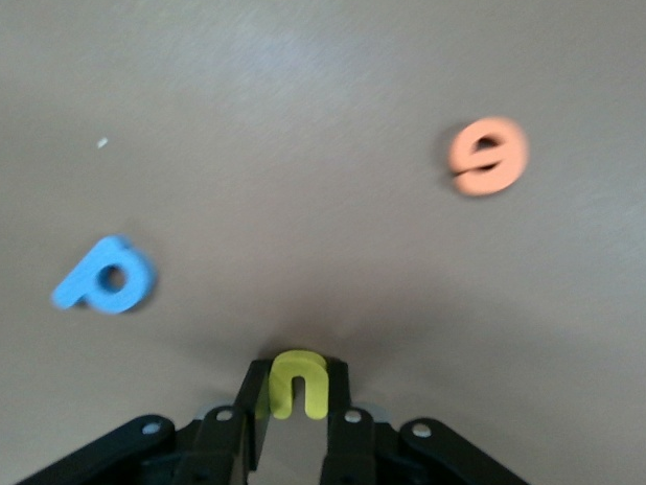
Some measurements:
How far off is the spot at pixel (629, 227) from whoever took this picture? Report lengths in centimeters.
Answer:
15.1 centimeters
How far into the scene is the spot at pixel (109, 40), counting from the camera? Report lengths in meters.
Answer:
0.147 meters
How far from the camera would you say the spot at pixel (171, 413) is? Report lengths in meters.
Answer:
0.163 meters
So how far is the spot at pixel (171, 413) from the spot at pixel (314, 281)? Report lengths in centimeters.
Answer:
7.9 centimeters
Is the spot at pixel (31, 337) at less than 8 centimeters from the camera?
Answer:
no
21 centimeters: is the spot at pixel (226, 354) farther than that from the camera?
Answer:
no
